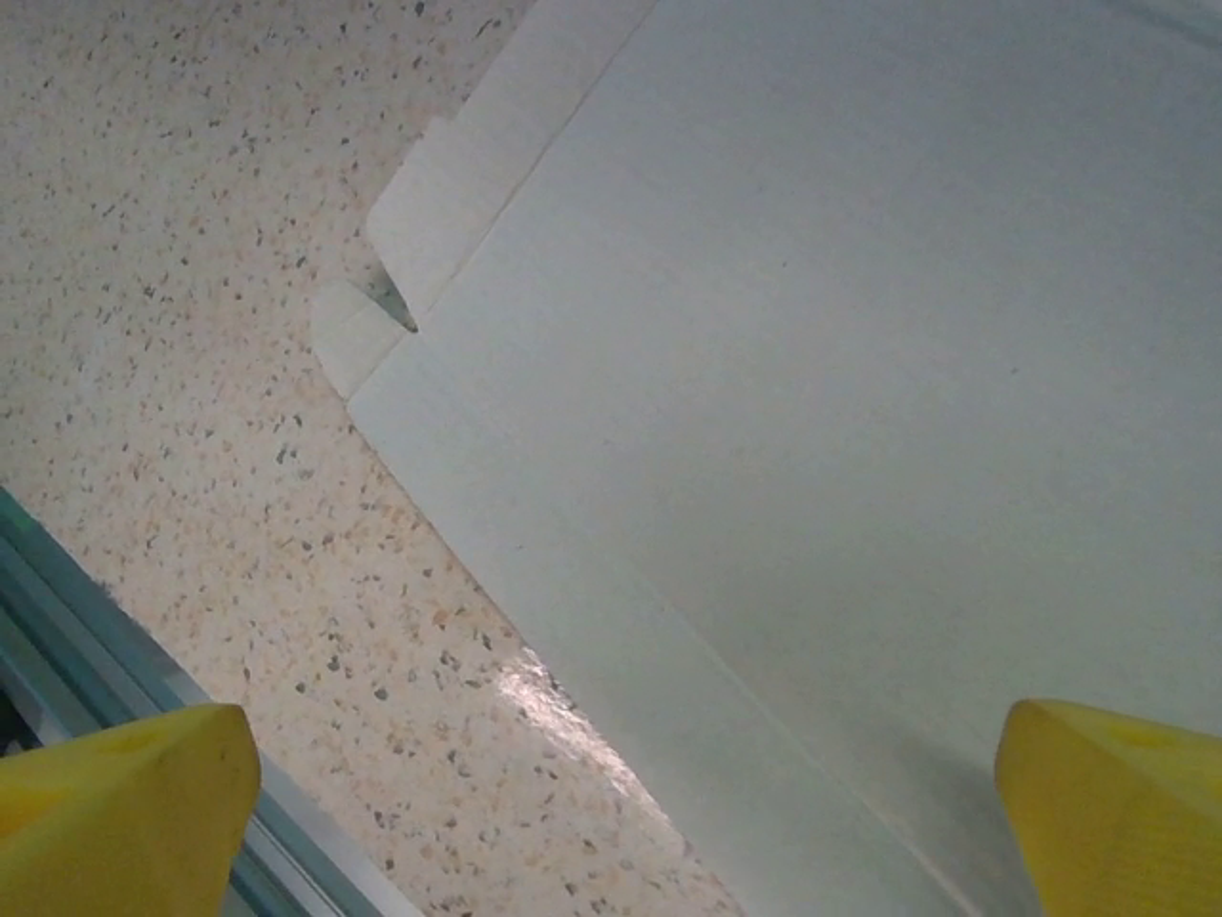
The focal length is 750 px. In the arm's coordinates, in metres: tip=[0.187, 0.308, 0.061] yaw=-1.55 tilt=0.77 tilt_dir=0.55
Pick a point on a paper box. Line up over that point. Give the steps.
Paper box: pixel (860, 383)
Spot straight below the gripper: (744, 697)
Gap right in the image ~ 0.024 m
Gap up in the image ~ 0.057 m
Image right, in the arm's axes = (cos(yaw), sin(yaw)) = (cos(-1.55), sin(-1.55)) = (0.021, -1.000)
Image up, in the arm's axes = (-sin(yaw), cos(yaw)) = (1.000, 0.021)
Move = gap right * image right + gap up * image up = 0.024 * (0.021, -1.000) + 0.057 * (1.000, 0.021) = (0.058, -0.023) m
Goal = tip + move = (0.187, 0.308) + (0.058, -0.023) = (0.245, 0.285) m
Length of the move = sqrt(0.058**2 + (-0.023)**2) = 0.062 m
Lined up before moving (within 0.02 m)? 0.062 >= 0.02, so no
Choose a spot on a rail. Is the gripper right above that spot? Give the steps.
Rail: pixel (77, 631)
Spot straight below the gripper: (744, 697)
Gap right in the image ~ -0.222 m
Gap up in the image ~ 0.010 m
Image right, in the arm's axes = (cos(yaw), sin(yaw)) = (cos(-1.55), sin(-1.55)) = (0.021, -1.000)
Image up, in the arm's axes = (-sin(yaw), cos(yaw)) = (1.000, 0.021)
Move = gap right * image right + gap up * image up = -0.222 * (0.021, -1.000) + 0.010 * (1.000, 0.021) = (0.005, 0.222) m
Goal = tip + move = (0.187, 0.308) + (0.005, 0.222) = (0.192, 0.530) m
Length of the move = sqrt(0.005**2 + 0.222**2) = 0.222 m
Lined up (within 0.02 m)? 0.222 >= 0.02, so no
